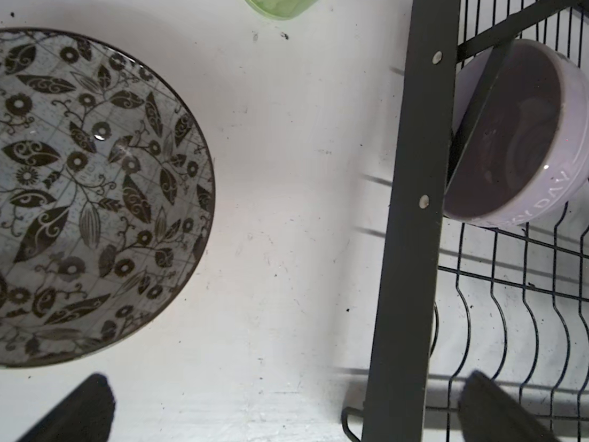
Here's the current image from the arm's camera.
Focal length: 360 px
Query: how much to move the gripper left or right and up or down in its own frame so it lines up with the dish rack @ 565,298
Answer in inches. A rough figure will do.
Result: Right by 11 inches, then down by 6 inches
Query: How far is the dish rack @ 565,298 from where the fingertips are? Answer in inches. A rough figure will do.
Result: Approx. 14 inches
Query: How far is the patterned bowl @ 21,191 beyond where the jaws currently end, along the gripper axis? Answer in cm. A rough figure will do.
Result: Approx. 9 centimeters
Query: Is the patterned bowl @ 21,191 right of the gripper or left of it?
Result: Left
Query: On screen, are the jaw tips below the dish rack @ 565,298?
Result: Yes
